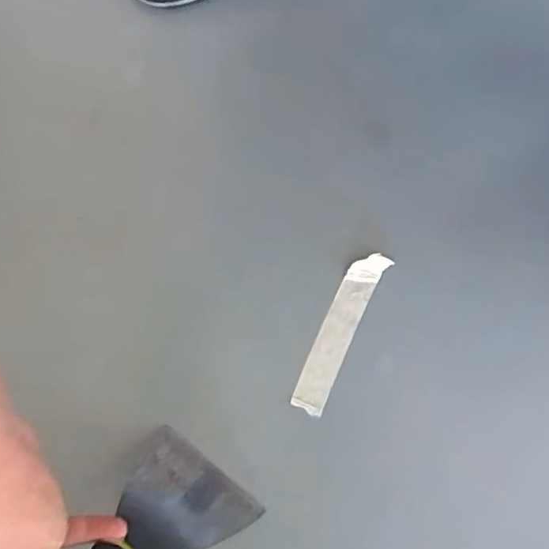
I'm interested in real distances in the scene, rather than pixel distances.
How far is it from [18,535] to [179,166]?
0.366 meters

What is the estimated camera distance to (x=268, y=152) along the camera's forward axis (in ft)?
1.907

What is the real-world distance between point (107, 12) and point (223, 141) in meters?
0.392

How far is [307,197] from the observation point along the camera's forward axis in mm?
597

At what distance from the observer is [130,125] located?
0.532 metres

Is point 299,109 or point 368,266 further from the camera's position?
point 299,109

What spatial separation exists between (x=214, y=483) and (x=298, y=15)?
0.443 meters

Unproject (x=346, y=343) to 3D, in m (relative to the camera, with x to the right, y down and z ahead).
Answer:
(0.056, 0.053, 0.437)

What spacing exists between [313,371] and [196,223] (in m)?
0.200

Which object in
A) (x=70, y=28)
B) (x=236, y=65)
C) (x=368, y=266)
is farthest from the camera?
(x=70, y=28)

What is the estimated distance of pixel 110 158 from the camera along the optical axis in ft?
1.704

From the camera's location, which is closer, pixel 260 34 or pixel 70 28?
pixel 260 34

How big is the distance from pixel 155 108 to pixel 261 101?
104 mm

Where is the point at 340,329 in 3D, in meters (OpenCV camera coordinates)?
(0.051, 0.043, 0.440)

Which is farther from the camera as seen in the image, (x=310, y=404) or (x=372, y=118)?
(x=372, y=118)

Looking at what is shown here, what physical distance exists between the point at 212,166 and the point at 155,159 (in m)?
0.055

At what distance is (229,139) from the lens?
56.7cm

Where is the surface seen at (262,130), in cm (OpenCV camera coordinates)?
(-1.1, -14.1, 57.7)

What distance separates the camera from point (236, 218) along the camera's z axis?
56.7cm

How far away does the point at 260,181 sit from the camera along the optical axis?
1.894 ft

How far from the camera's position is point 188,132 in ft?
1.814

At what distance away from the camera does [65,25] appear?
2.582 ft

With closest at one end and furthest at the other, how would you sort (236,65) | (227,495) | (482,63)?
(227,495), (236,65), (482,63)
